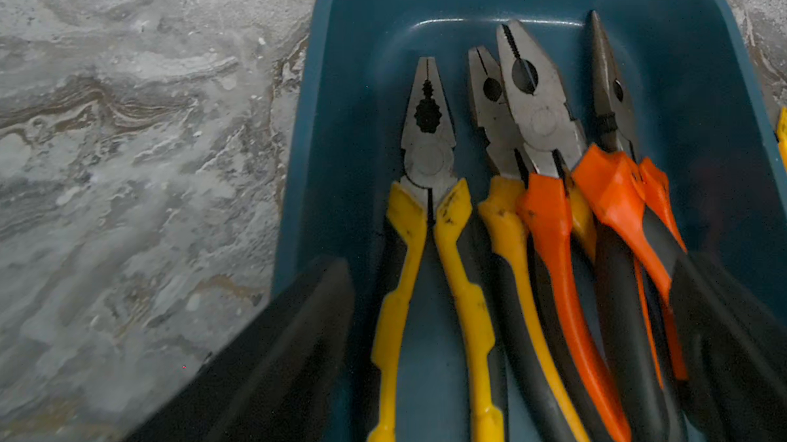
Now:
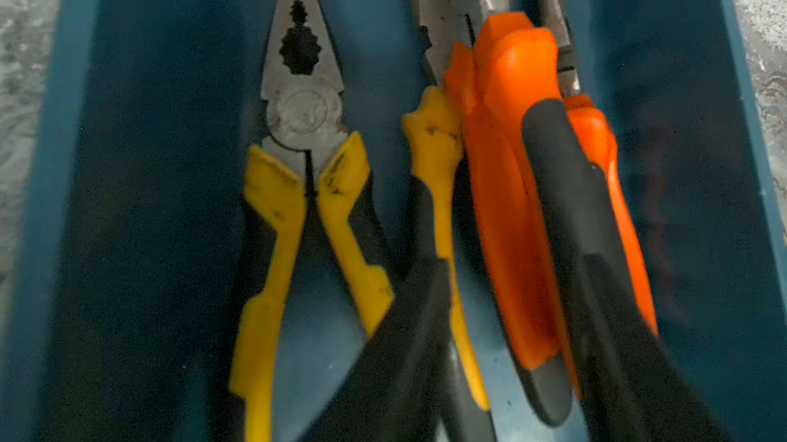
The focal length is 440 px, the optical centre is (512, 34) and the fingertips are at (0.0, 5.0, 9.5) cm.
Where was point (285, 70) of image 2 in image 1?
[417, 129]
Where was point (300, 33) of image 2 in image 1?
[428, 103]
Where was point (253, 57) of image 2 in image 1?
[394, 125]
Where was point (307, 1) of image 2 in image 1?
[433, 81]
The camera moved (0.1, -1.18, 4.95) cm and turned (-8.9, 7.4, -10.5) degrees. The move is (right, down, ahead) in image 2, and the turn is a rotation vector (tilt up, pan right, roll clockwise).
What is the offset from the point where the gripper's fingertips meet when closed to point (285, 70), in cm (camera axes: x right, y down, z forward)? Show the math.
In image 1: (417, 129)
Lens distortion: small
With the camera's turn undone = (417, 129) rotated by (8.9, -7.4, 10.5) degrees = (348, 37)
Parallax in x = 348 - 285 = 63 px
Pixels from centre = 348 - 512 = -164 px
Depth = (focal length · move right - pixels from centre · move ahead) / parallax = (440 · 0.1 - (-164) · 4.95) / 63 = (44 - (-811.8)) / 63 = 855.8 / 63 = 13.6 cm
Right of the camera = (x - centre x) · depth / focal length = (285 - 512) · 13.6 / 440 = -7.0 cm
Down from the camera = (y - centre y) · depth / focal length = (70 - 34) · 13.6 / 440 = 1.1 cm
Offset = (right, down, depth) - fingertips = (-7.0, 1.1, 13.6) - (0.0, 5.0, 9.5) = (-7.0, -3.9, 4.1) cm
Between the fingers? no
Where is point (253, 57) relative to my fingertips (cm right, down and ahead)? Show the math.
In image 1: (394, 125)
Lens distortion: small
With the camera's turn undone = (394, 125) rotated by (8.9, -7.4, 10.5) degrees = (324, 29)
Parallax in x = 324 - 253 = 71 px
Pixels from centre = 324 - 512 = -188 px
Depth = (focal length · move right - pixels from centre · move ahead) / parallax = (440 · 0.1 - (-188) · 4.95) / 71 = (44 - (-930.6)) / 71 = 974.6 / 71 = 13.7 cm
Right of the camera = (x - centre x) · depth / focal length = (253 - 512) · 13.7 / 440 = -8.1 cm
Down from the camera = (y - centre y) · depth / focal length = (57 - 34) · 13.7 / 440 = 0.7 cm
Offset = (right, down, depth) - fingertips = (-8.1, 0.7, 13.7) - (0.0, 5.0, 9.5) = (-8.1, -4.3, 4.2) cm
Between the fingers? no
